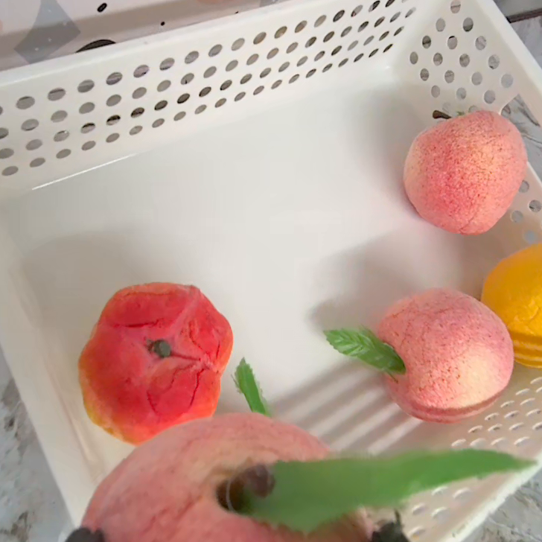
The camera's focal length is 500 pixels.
If this photo were printed on thin paper and viewed from the printed side, on which side would the speckled pink peach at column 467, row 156 be: right or left?
right
Which side of the thin green leaf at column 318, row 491, right or left, should a spoon go if it must sit between the thin green leaf and the speckled pink peach in the picture?
right
With only the camera's flash as light, would the speckled pink peach receive more flash light than the thin green leaf?
no
If a grayscale depth render shows close things white and distant things black, which would be blacker, the thin green leaf or the speckled pink peach?
the speckled pink peach
